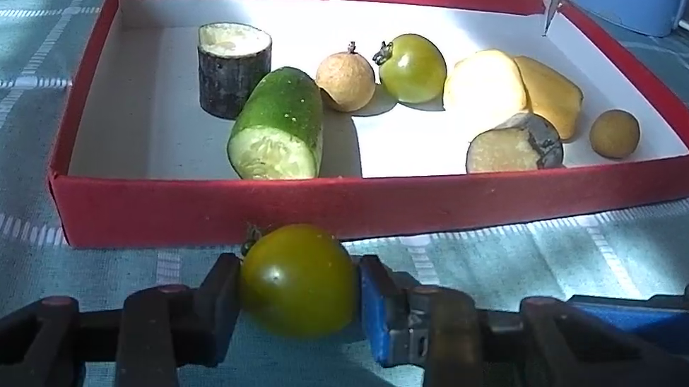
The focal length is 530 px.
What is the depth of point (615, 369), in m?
0.064
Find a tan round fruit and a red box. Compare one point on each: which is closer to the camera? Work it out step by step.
Tan round fruit: pixel (343, 76), depth: about 24.7 cm
Red box: pixel (107, 137), depth: about 22.2 cm
Depths: 22.2 < 24.7
Answer: red box
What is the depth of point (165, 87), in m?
0.258
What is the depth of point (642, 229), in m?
0.213
